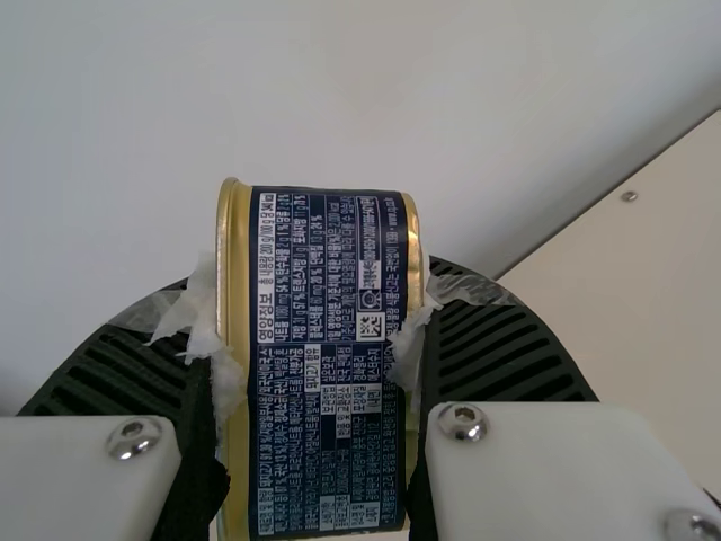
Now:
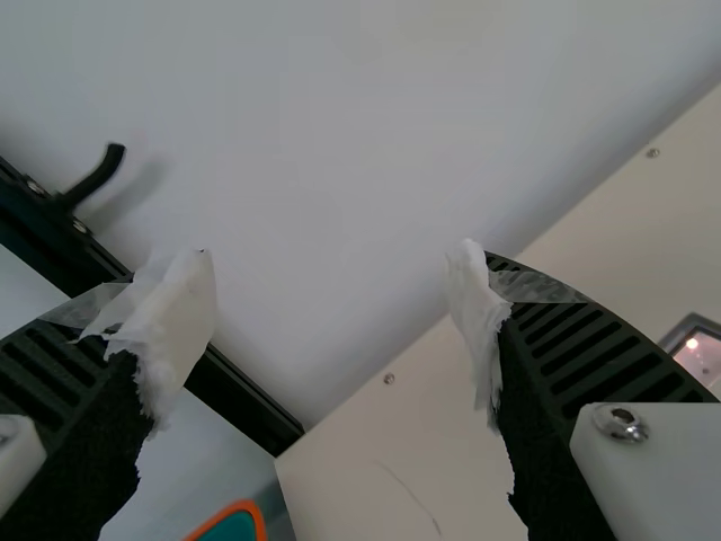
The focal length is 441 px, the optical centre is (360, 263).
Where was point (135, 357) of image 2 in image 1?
on the gripper
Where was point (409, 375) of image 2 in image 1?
hidden
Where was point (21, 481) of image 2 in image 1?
on the gripper
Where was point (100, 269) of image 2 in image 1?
out of view
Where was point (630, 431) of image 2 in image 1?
on the gripper
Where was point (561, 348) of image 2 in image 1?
on the gripper
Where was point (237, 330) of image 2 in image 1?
hidden
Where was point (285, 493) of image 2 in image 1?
out of view
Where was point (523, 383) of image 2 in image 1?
on the gripper
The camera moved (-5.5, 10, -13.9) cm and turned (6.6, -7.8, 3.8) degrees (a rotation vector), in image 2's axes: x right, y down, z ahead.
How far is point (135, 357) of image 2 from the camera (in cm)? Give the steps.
Same point in image 1: it moves with the camera, so can't triangulate
Estimated depth ≈ 9.1 cm
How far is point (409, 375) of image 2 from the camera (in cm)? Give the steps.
Same point in image 1: hidden, so can't triangulate
Estimated depth ≈ 51.0 cm
